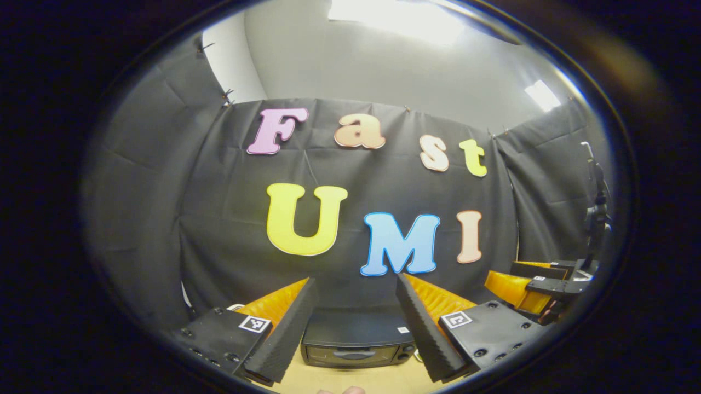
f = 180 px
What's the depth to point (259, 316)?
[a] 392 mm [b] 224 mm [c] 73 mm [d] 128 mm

c

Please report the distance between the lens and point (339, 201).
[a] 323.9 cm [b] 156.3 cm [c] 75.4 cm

c

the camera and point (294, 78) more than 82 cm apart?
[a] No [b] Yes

b

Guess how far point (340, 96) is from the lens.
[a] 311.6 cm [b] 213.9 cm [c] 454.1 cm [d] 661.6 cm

b

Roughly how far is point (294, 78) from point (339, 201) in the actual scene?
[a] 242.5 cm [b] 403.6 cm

a

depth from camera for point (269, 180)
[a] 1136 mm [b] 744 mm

b

